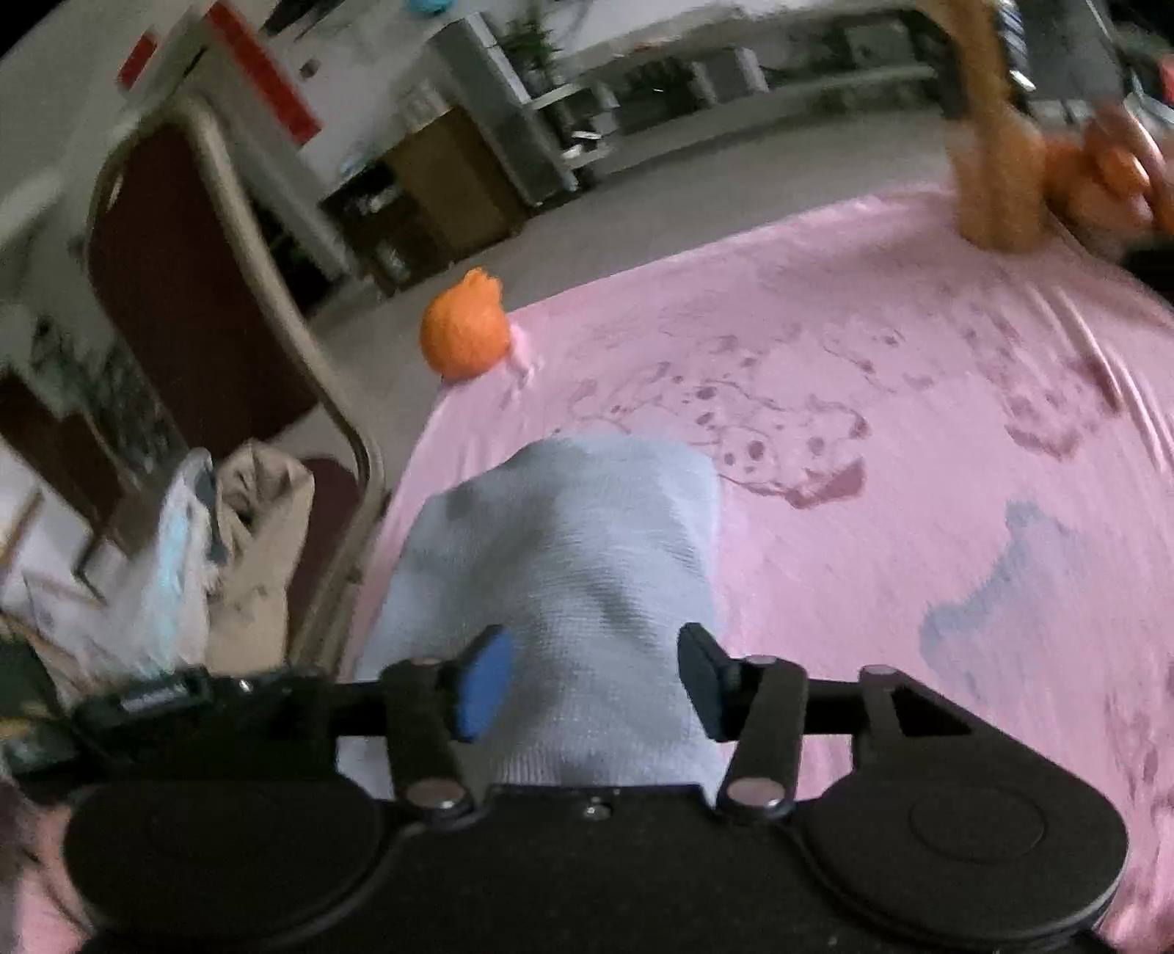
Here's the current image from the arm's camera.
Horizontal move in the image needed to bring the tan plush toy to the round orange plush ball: left.
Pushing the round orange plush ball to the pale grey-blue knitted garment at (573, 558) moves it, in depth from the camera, closer
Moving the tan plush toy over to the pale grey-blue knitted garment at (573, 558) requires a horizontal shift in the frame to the left.
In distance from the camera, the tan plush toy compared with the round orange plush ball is closer.
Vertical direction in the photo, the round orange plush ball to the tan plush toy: up.
